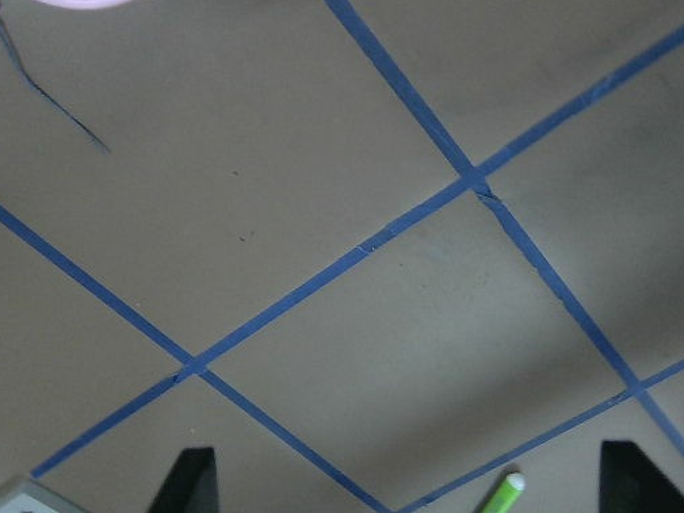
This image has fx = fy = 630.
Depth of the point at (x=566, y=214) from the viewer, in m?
approx. 0.400 m

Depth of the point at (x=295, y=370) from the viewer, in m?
approx. 0.468 m

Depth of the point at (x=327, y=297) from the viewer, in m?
approx. 0.431 m

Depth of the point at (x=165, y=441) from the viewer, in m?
approx. 0.506 m

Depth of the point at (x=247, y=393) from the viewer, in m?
approx. 0.479 m

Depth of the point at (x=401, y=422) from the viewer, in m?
approx. 0.501 m

